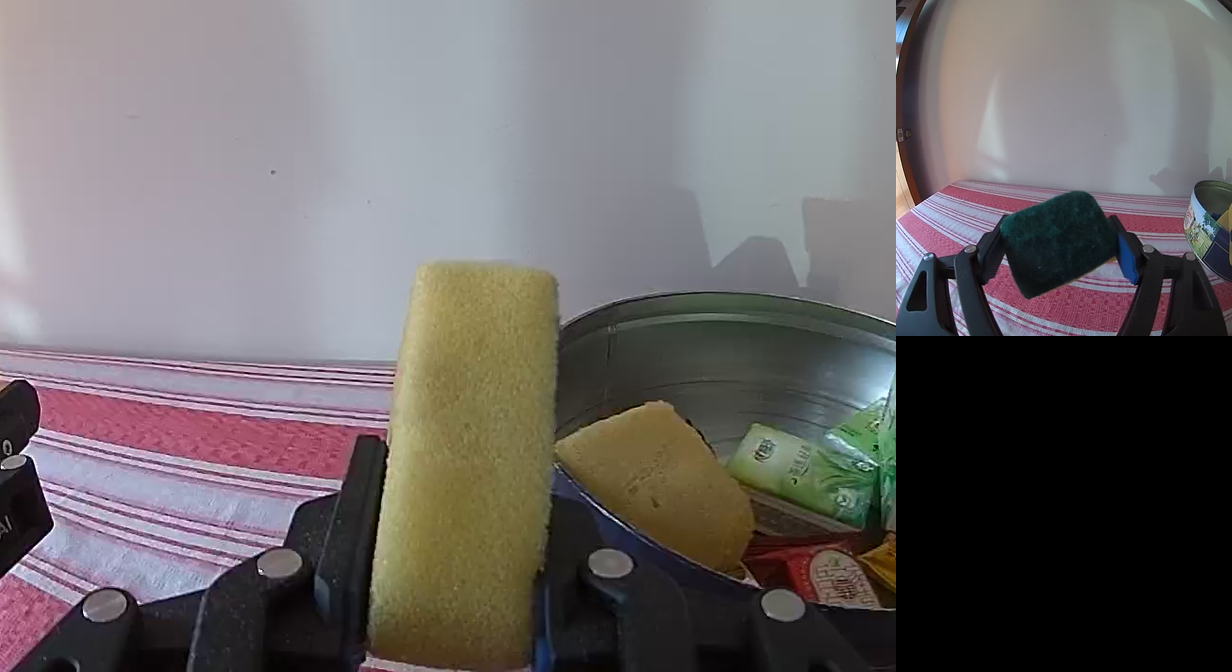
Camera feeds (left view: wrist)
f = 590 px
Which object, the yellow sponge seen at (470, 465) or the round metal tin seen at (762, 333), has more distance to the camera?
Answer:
the round metal tin
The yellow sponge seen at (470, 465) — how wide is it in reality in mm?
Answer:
25 mm
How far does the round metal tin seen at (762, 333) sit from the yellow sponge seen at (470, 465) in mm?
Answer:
259 mm
